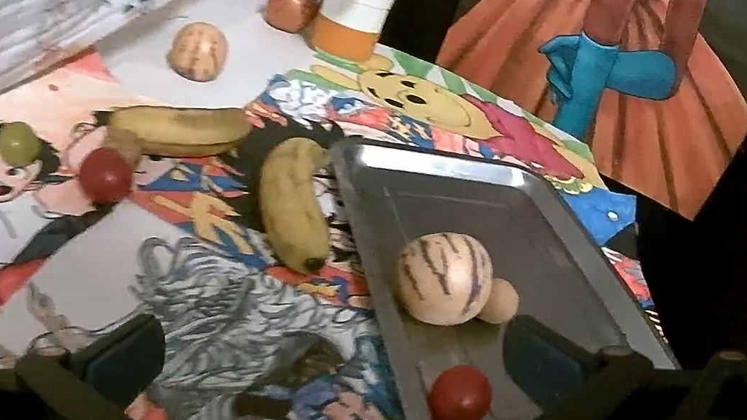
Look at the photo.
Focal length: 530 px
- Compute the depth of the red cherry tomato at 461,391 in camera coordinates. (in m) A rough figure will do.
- 0.22 m
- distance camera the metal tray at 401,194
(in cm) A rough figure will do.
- 40 cm
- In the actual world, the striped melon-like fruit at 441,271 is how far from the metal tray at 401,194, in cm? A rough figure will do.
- 14 cm
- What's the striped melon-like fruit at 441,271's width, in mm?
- 51 mm
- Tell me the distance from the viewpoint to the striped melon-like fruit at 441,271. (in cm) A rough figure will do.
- 26 cm
